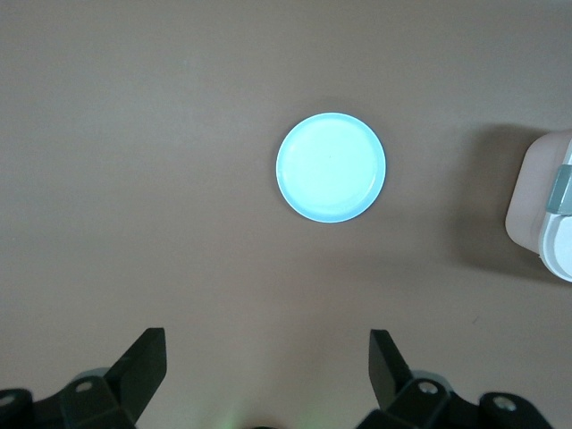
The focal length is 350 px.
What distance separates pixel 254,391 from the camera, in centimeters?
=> It's roughly 68.5 centimeters from the lens.
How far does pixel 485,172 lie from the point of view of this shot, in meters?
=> Around 0.600 meters.
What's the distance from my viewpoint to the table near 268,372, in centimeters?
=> The depth is 67.7 centimeters.
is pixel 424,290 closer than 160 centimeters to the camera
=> yes
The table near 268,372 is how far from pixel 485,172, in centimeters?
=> 54.6 centimeters or so.
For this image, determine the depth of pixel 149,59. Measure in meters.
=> 0.588 meters or so.
